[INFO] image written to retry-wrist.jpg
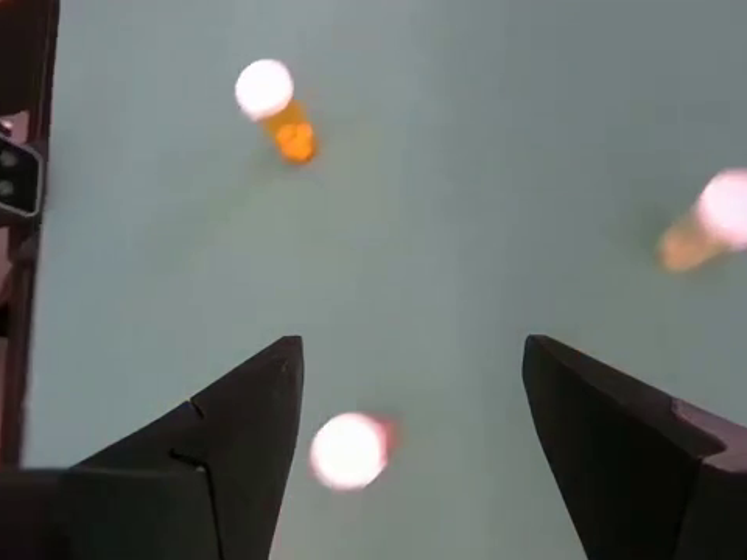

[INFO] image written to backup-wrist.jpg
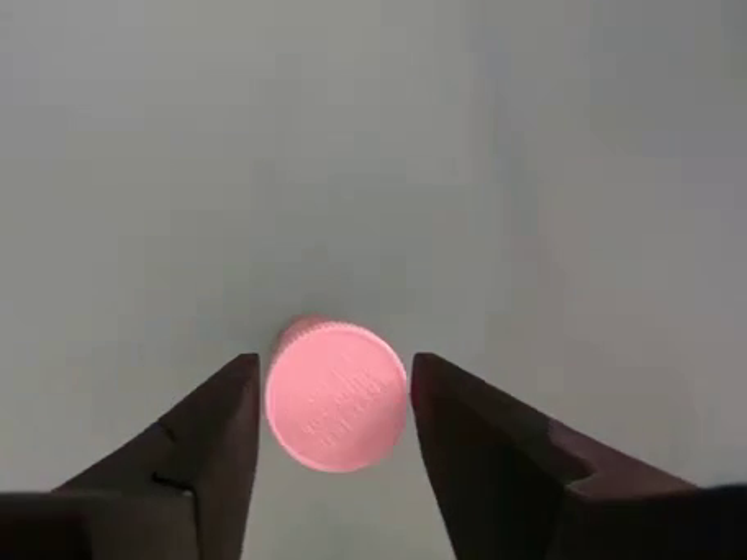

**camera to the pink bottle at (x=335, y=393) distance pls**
I'd say 9.5cm.

